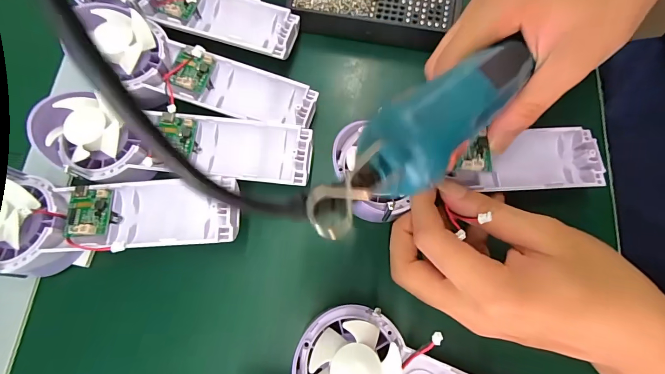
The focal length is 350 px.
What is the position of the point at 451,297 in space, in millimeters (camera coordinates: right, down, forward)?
(66, 61, 192)

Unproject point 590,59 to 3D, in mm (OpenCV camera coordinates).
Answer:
(144, -71, 195)

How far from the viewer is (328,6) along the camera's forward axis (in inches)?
10.92

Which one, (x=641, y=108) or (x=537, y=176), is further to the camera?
(x=641, y=108)

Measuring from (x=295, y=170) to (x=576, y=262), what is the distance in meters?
0.167

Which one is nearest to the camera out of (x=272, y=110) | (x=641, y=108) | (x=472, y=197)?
(x=472, y=197)

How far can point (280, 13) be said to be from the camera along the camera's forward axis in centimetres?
27.3

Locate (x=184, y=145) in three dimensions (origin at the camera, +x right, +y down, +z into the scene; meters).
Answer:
(-0.101, -0.028, 0.239)

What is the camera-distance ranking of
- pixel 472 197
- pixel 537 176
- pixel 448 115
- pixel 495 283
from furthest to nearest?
pixel 537 176 → pixel 472 197 → pixel 495 283 → pixel 448 115

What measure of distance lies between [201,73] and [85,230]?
13.0 centimetres

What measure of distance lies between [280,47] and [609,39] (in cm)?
20.8

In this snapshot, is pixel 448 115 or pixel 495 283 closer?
pixel 448 115

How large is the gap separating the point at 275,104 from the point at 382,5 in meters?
0.122

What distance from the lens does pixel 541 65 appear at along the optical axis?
199mm

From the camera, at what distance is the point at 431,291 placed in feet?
0.648

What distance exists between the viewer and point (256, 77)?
0.264m

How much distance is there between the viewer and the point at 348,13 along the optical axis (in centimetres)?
28.1

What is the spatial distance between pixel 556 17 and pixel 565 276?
13.6cm

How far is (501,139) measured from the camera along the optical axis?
21.1 centimetres

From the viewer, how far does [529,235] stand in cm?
18.6

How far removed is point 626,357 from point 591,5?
0.183m

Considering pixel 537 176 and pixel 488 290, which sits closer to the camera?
pixel 488 290

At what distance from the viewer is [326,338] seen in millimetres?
190
